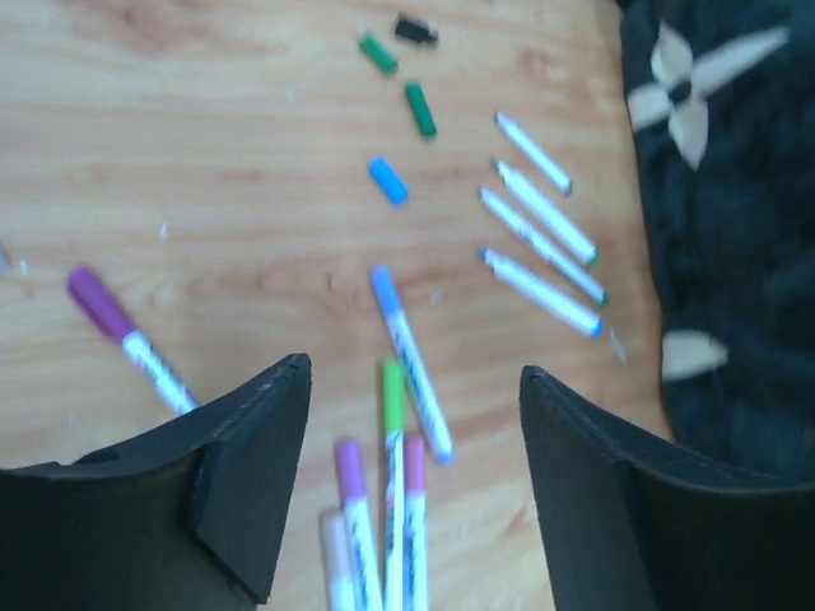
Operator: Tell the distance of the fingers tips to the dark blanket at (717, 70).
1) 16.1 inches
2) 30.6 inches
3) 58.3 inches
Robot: 1)
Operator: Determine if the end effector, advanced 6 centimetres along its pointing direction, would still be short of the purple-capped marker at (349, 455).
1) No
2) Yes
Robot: 1)
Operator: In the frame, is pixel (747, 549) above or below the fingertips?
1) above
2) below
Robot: 2)
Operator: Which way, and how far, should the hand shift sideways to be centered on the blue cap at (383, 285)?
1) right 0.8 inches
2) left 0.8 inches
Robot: 2)
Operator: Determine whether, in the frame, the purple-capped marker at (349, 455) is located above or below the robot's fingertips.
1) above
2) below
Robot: 2)
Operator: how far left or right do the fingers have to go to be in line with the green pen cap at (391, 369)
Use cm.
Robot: left 1.5 centimetres
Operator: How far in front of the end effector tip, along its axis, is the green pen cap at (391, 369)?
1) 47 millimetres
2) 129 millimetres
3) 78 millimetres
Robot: 3)
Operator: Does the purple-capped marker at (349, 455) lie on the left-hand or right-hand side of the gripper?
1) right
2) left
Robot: 2)
